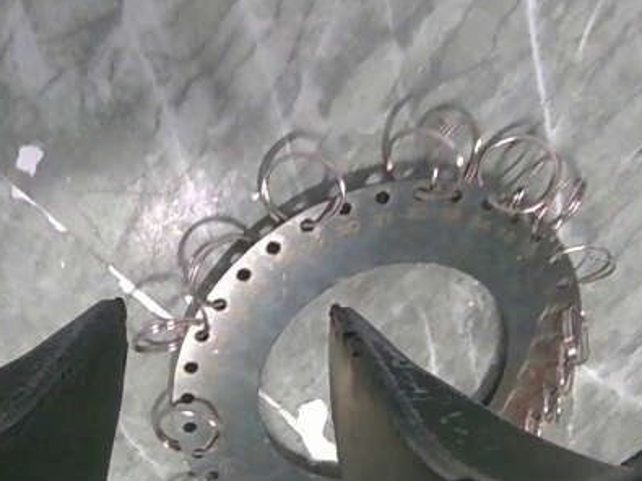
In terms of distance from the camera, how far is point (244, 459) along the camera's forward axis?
235mm

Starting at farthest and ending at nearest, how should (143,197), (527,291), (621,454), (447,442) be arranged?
1. (621,454)
2. (527,291)
3. (143,197)
4. (447,442)

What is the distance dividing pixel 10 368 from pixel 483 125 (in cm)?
15.2

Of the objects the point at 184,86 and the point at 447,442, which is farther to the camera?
the point at 184,86

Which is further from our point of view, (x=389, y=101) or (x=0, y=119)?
(x=389, y=101)

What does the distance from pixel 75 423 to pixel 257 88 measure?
10.6 centimetres

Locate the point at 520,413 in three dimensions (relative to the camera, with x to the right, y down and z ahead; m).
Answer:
(0.072, 0.063, 0.265)

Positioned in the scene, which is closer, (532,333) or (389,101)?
(389,101)

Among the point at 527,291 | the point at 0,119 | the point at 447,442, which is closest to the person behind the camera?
the point at 447,442

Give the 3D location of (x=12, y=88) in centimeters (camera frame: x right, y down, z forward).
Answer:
(-7.4, -3.6, 16.1)

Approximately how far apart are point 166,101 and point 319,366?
101 millimetres

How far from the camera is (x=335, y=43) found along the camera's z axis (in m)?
0.183

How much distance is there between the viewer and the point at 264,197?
0.642ft

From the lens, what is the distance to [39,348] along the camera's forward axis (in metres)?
0.109

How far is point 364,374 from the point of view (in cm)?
10.3

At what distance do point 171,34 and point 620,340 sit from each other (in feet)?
0.647

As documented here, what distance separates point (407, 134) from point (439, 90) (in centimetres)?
1.5

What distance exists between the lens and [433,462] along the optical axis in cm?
7.0

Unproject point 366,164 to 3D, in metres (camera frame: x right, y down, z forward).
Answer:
(0.012, -0.022, 0.202)

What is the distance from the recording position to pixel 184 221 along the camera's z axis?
0.191m

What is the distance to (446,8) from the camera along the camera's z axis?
7.45 inches

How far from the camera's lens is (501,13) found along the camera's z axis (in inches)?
7.69

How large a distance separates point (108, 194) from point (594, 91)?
14.5 centimetres
